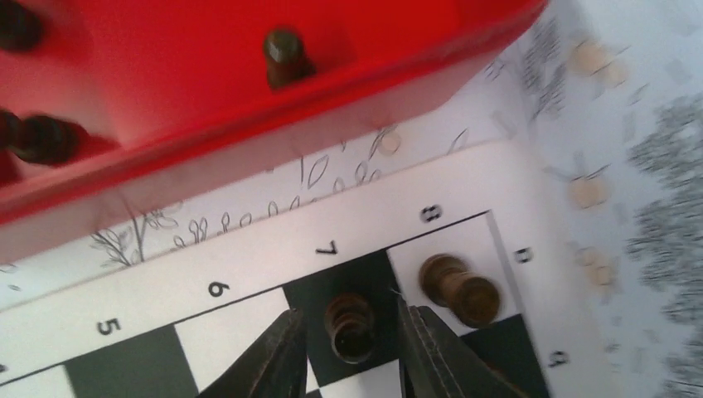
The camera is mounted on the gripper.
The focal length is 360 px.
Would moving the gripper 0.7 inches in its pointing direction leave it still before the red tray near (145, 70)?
Yes
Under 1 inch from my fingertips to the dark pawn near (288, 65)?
No
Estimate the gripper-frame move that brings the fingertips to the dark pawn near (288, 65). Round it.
0.02 meters to the left; 0.06 meters up; 0.03 meters forward
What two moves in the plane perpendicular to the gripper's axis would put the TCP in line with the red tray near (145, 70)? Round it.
0.07 meters to the left; 0.06 meters up
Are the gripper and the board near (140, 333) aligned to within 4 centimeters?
No
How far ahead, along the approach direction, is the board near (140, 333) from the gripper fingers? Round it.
Roughly 0.01 meters
